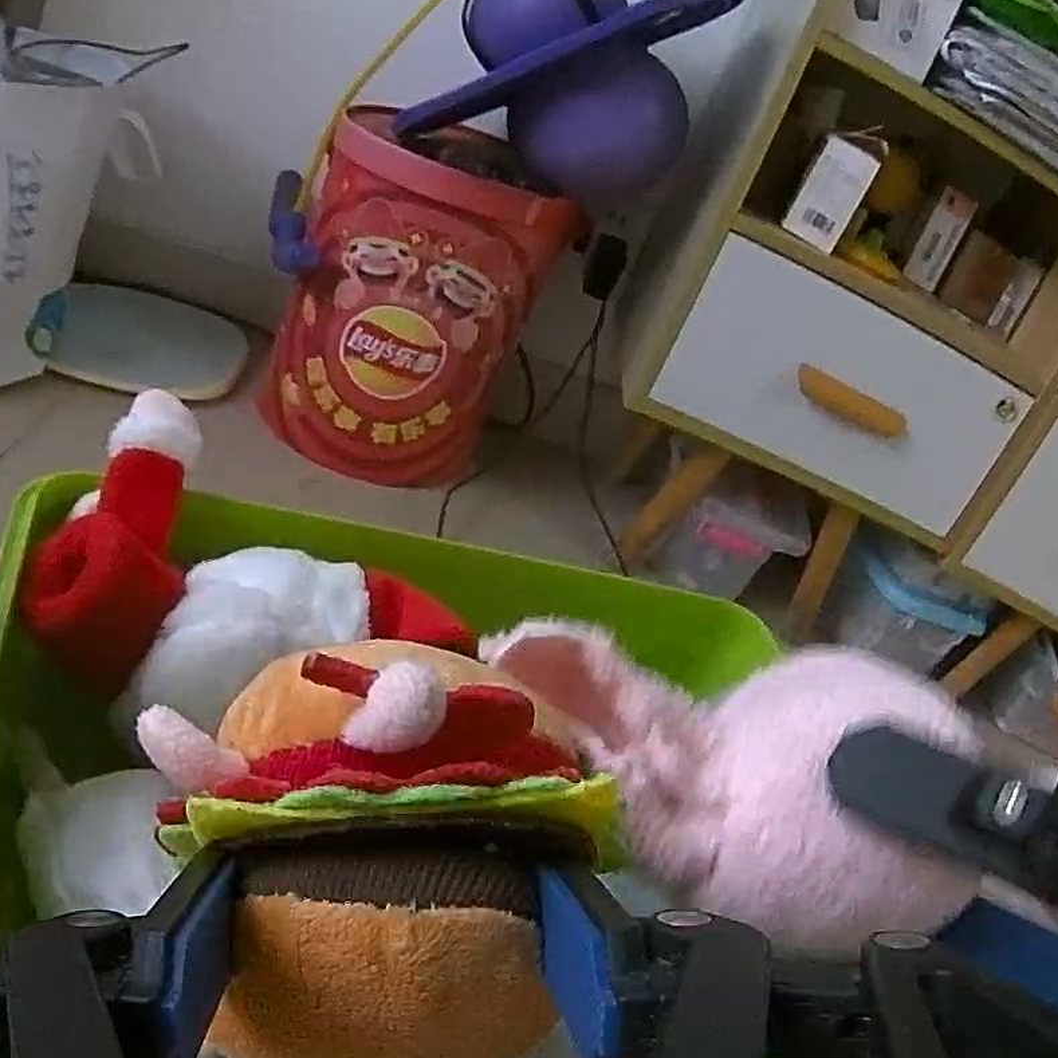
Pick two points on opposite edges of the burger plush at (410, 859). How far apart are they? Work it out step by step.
True size ≈ 5.1 cm
Opposite edges: (237, 900), (613, 813)
Size in pixels = sqrt((613 - 237)^2 + (900 - 813)^2) = 386 px
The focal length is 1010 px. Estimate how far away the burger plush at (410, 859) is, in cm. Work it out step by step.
Depth = focal length * true size / size in pixels = 1010 * 5.1 / 386 = 13.3 cm
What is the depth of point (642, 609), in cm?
32.4
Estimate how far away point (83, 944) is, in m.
0.098
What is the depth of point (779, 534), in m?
1.003
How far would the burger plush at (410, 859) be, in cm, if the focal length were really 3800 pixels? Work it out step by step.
Depth = focal length * true size / size in pixels = 3800 * 5.1 / 386 = 50.2 cm
